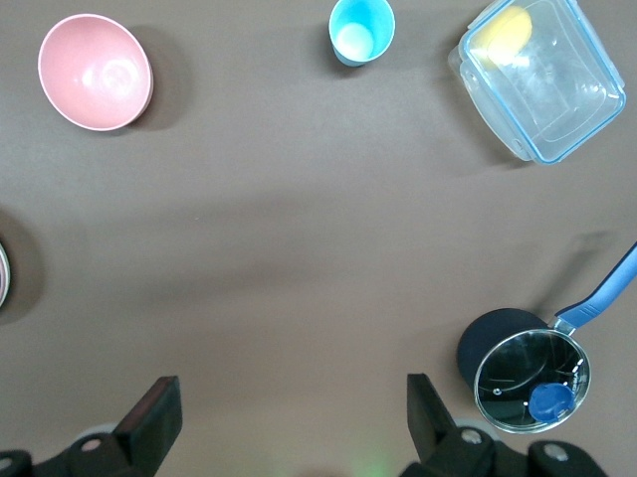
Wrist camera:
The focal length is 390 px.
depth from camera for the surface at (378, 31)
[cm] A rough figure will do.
About 50 cm.
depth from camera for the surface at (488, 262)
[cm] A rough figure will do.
About 60 cm.
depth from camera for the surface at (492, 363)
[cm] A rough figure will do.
About 61 cm.
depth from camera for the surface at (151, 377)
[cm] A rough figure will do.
About 64 cm.
